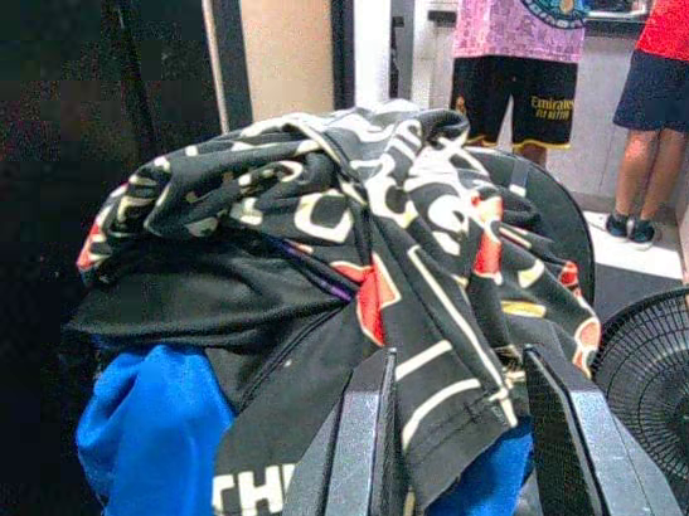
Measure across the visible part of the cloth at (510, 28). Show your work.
Physical size ≈ 32.1 cm
Opposite edges: (456, 26), (583, 31)
Apparent size = sqrt((583 - 456)^2 + (31 - 26)^2) = 127 px
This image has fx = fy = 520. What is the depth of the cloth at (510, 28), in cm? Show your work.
Distance = focal length * physical size / apparent size = 520 * 32.1 / 127 = 131.4 cm
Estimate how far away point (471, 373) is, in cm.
20.6
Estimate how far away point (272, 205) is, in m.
0.273
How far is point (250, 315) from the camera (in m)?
0.259
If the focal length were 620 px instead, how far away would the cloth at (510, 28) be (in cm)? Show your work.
Distance = focal length * physical size / apparent size = 620 * 32.1 / 127 = 156.7 cm
